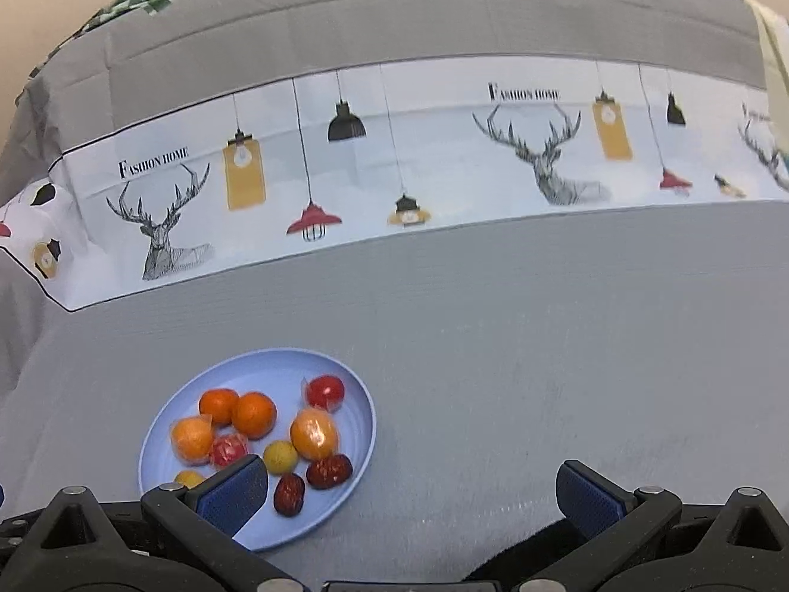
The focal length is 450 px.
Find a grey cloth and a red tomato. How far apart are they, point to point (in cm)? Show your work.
Grey cloth: at (702, 351), depth ≈ 36.8 cm
Red tomato: at (325, 391), depth ≈ 34.7 cm
Gap across the image ≈ 35.1 cm
Depth gap = 36.8 - 34.7 = 2.1 cm
Distance = sqrt(gap across the image^2 + depth gap^2) = sqrt(35.1^2 + 2.1^2) = 35.2 cm
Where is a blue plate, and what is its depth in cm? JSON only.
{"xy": [275, 372], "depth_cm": 38.7}
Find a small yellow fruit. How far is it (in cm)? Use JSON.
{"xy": [278, 453], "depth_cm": 30.9}
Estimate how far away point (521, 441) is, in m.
0.322
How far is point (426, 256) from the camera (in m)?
0.533
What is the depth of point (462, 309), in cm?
44.9
